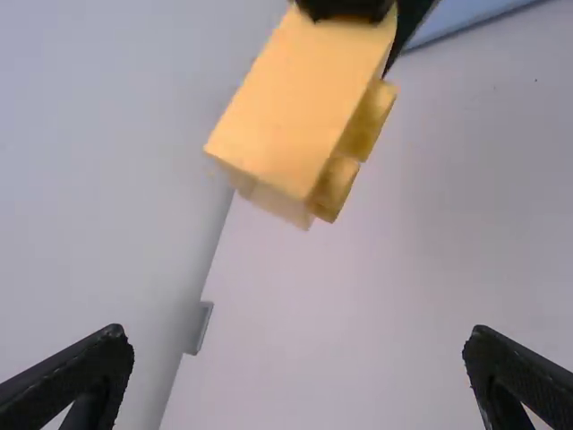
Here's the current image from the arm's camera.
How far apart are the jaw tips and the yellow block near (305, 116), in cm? Estimated at 6.4 centimetres.
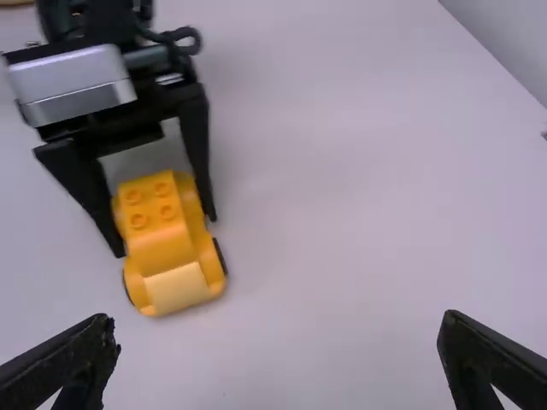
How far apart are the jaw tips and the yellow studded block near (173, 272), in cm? Estimated at 11.4 centimetres.
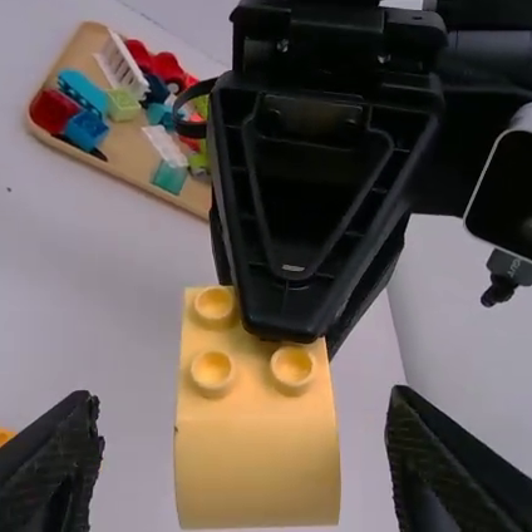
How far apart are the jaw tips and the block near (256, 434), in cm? Estimated at 0.4 centimetres.
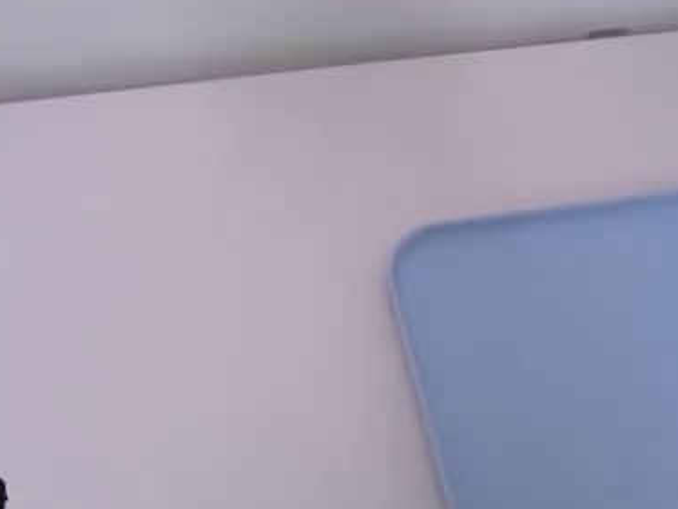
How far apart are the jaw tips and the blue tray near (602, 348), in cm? Estimated at 31.6 centimetres.
